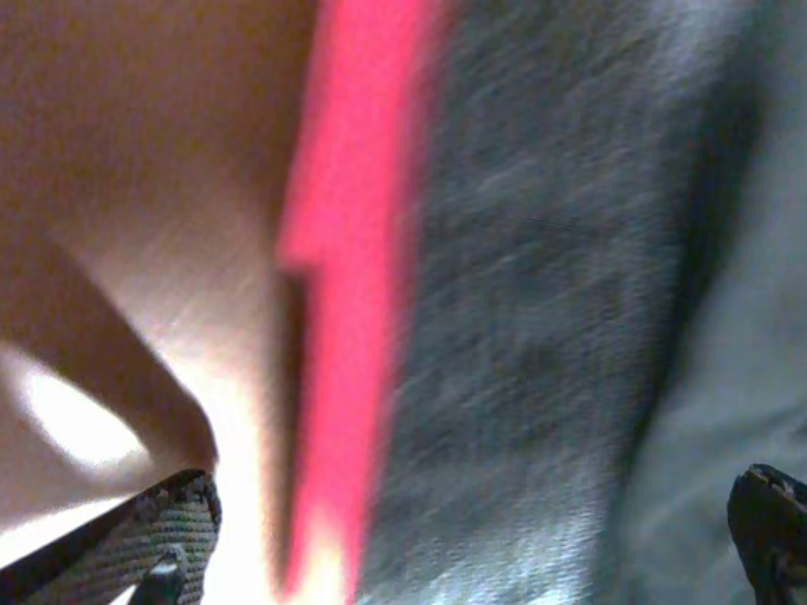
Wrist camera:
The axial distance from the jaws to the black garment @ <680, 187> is 0.077 metres.
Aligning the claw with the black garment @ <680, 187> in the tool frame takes 0.056 metres right and 0.035 metres up.
